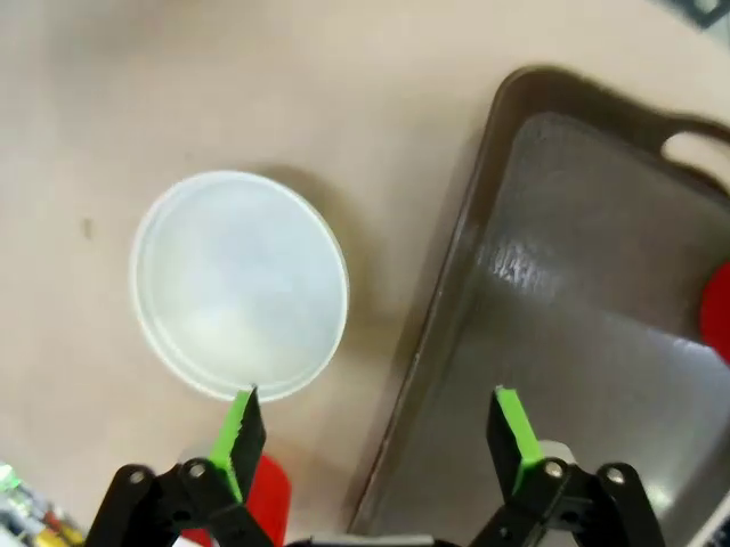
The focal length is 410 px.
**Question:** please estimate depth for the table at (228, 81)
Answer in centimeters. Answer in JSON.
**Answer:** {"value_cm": 20.6}

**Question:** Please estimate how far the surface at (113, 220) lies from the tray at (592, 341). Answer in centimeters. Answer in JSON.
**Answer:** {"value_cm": 30.6}

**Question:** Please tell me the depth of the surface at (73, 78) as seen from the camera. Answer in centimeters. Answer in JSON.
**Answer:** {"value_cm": 21.7}

